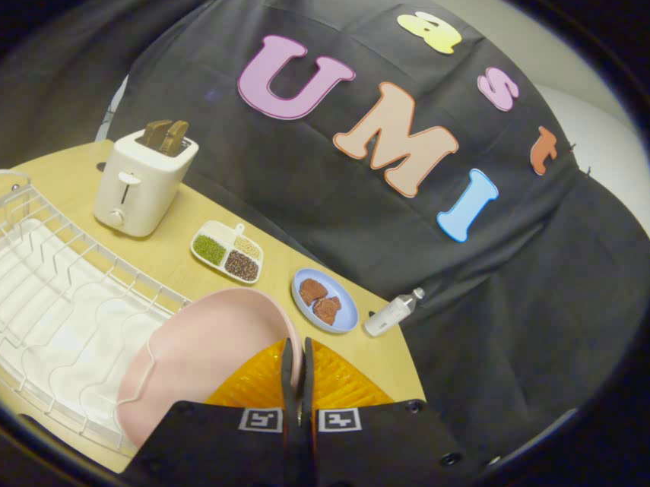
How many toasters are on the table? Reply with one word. One
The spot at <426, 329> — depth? approx. 106.0 cm
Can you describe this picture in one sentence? A gripper with orange ribbed fingers is near a pink plate in a white dish rack, on a table with a toaster, a divided dish, a blue dish of brown pieces and a bottle, in front of a black cloth with colourful letters.
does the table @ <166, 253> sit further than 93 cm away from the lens no
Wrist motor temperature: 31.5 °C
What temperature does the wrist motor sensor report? The wrist motor temperature is 31.5 °C.
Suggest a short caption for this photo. Gripper at a pink plate beside a toaster
